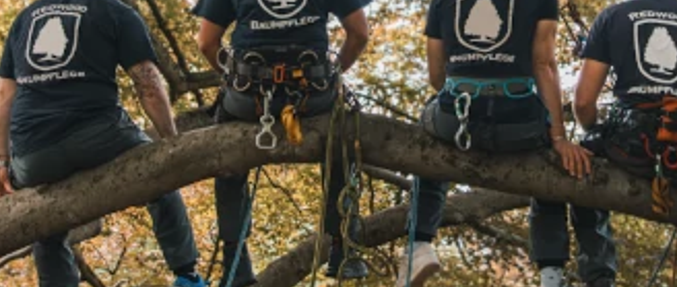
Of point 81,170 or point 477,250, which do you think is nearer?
point 81,170

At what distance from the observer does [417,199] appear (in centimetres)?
436

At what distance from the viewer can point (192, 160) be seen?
4.24 meters

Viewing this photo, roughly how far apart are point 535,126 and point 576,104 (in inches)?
14.2

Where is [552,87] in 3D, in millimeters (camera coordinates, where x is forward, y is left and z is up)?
(4128, -875, 228)

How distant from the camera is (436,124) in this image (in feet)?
13.7

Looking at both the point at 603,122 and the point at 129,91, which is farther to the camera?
the point at 129,91

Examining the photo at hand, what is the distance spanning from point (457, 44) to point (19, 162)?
189 centimetres

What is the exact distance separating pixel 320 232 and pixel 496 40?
3.74 feet

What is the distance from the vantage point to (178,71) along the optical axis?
849cm

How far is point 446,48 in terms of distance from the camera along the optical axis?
4235 millimetres

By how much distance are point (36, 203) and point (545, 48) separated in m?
2.22

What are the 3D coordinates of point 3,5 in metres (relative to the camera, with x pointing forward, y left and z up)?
(13.69, 4.32, 1.80)

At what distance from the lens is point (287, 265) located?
699 cm

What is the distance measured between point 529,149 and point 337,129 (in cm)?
80

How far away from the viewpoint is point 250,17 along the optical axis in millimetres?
4304

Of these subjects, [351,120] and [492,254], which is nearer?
[351,120]

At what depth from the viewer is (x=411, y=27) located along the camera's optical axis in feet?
39.5

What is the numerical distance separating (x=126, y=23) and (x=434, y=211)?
5.03ft

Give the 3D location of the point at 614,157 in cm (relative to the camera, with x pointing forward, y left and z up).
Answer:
(419, -115, -6)

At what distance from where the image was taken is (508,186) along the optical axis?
4128 mm
